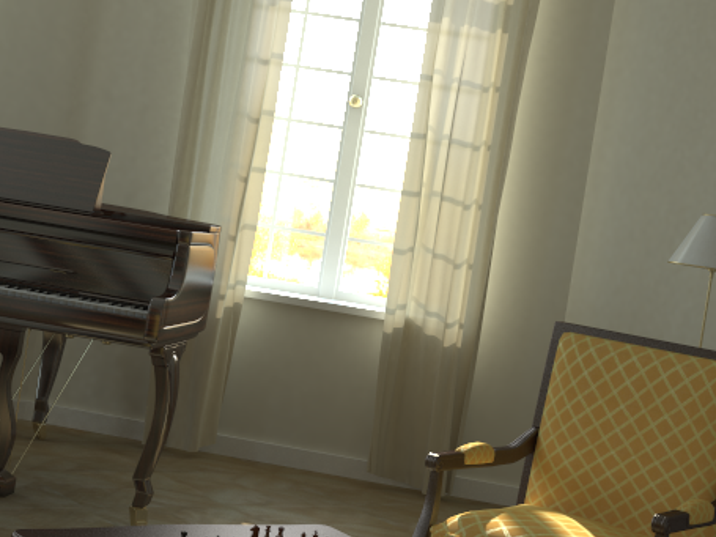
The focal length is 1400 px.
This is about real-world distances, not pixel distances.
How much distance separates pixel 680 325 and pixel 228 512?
222 cm

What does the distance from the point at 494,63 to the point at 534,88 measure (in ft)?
0.88

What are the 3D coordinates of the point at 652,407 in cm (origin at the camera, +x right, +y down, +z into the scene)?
(84, 39, 396)

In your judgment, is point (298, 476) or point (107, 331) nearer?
point (107, 331)

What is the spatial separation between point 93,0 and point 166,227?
230 cm

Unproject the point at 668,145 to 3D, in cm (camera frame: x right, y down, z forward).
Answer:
(147, -58, 657)

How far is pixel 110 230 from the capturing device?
526cm

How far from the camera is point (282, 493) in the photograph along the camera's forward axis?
647cm

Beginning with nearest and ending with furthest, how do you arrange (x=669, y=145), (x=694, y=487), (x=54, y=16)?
1. (x=694, y=487)
2. (x=669, y=145)
3. (x=54, y=16)

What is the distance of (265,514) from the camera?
5.98m

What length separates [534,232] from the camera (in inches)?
275

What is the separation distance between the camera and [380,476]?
22.9 feet

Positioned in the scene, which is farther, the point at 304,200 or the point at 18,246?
the point at 304,200

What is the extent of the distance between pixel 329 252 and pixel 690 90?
6.83 feet

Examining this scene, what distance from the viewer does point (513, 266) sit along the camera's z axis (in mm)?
7011

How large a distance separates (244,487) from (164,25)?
7.98 ft

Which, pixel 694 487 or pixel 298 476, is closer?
pixel 694 487

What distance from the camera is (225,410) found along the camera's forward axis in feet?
23.7

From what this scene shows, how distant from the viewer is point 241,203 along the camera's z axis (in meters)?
6.91

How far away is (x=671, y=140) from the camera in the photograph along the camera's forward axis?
6558mm

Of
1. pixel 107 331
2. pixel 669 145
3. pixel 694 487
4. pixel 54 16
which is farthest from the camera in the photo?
pixel 54 16

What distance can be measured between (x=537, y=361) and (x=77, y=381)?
7.80 ft

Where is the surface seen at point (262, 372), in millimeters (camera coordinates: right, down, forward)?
(-491, 531, 7187)
